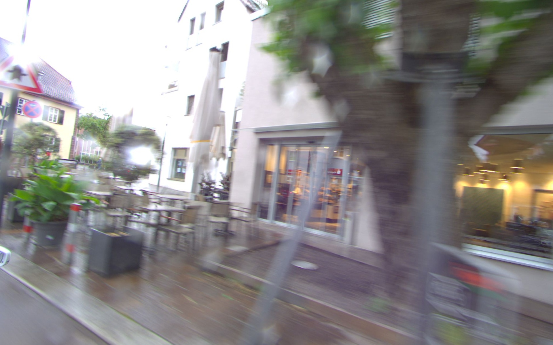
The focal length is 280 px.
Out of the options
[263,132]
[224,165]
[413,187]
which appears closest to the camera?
[413,187]

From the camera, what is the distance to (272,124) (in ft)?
31.0

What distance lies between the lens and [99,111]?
43056 mm

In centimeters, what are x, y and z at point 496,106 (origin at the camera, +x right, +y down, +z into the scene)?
(175, -57, 227)

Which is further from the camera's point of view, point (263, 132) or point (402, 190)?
point (263, 132)

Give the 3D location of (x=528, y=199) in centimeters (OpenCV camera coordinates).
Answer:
(1015, 74, 1150)

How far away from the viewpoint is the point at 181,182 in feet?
64.9

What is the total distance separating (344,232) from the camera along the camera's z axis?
7.38 meters

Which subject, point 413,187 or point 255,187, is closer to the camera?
point 413,187

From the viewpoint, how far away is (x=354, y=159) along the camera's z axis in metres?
2.54

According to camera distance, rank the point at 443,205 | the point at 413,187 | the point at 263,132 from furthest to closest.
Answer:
the point at 263,132
the point at 413,187
the point at 443,205

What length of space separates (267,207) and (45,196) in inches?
267

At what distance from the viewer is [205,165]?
6.01m

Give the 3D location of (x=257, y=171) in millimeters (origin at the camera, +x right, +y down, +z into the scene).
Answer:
(-723, -290, 9891)

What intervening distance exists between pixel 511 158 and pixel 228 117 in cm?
1338

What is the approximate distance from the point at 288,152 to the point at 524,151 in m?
7.86

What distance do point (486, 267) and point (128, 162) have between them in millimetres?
6361

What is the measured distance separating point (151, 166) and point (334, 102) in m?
2.49

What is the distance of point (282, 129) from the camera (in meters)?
9.13

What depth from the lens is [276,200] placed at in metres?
9.67

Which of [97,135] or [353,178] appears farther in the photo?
[97,135]

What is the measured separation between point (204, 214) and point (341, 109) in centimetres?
402

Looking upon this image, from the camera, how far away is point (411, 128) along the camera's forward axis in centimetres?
241
